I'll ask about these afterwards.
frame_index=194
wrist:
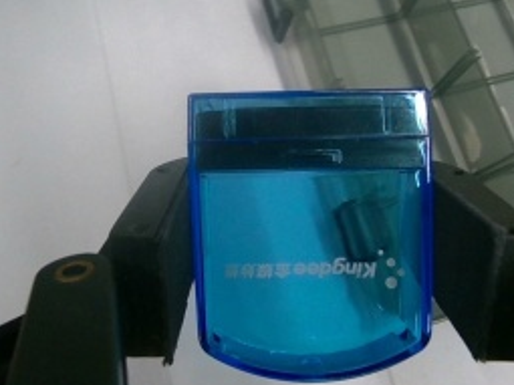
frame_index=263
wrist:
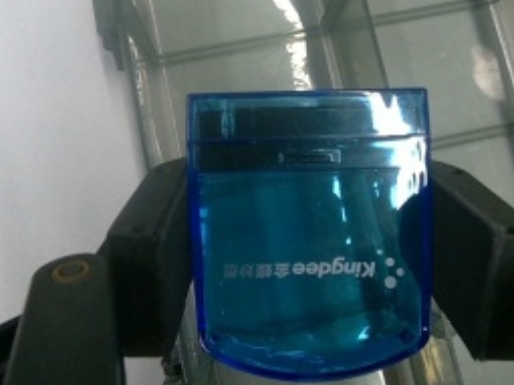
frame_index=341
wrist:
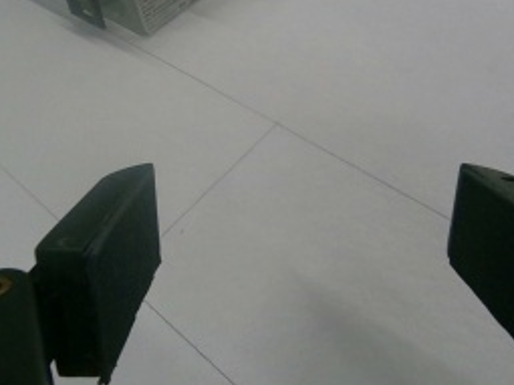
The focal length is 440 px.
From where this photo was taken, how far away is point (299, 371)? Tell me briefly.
Point (299, 371) has a depth from the camera of 0.142 m.
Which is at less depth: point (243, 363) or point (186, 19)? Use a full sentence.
Between point (243, 363) and point (186, 19), the one closer to the camera is point (243, 363).
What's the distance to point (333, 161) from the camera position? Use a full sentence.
In this image, the depth of point (333, 161) is roughly 0.184 m.
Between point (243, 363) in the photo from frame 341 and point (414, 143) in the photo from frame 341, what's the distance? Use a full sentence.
The distance of point (243, 363) in the photo from frame 341 from point (414, 143) in the photo from frame 341 is about 0.112 m.
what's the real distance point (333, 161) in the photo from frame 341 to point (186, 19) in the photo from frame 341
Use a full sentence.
The estimated distance from point (186, 19) in the photo from frame 341 to point (333, 161) in the photo from frame 341 is 0.129 m.
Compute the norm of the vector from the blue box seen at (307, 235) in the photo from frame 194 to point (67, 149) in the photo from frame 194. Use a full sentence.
The direct distance between the blue box seen at (307, 235) in the photo from frame 194 and point (67, 149) in the photo from frame 194 works out to 0.164 m.
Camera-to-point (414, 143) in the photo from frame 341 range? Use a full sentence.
Looking through the camera, point (414, 143) in the photo from frame 341 is about 0.185 m away.
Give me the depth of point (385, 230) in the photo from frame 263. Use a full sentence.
Point (385, 230) in the photo from frame 263 appears at a camera distance of 0.079 m.
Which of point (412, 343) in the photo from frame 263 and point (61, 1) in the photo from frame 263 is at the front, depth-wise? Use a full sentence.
Between point (61, 1) in the photo from frame 263 and point (412, 343) in the photo from frame 263, the nearer to the camera turns out to be point (412, 343) in the photo from frame 263.
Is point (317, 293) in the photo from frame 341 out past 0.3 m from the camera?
Nope
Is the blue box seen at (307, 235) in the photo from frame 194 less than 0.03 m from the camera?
Nope
